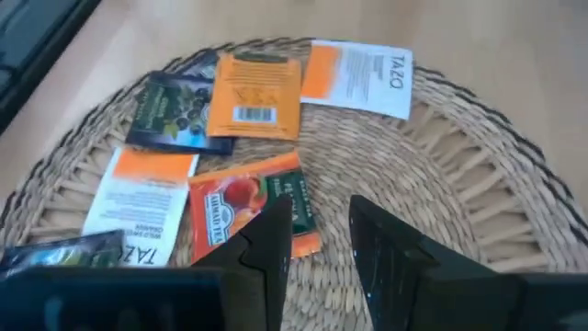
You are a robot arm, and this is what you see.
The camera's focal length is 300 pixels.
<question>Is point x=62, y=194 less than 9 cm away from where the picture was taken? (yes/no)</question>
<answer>no</answer>
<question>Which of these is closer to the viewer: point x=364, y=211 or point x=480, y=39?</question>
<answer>point x=364, y=211</answer>
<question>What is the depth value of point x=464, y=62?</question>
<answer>23.7 cm</answer>
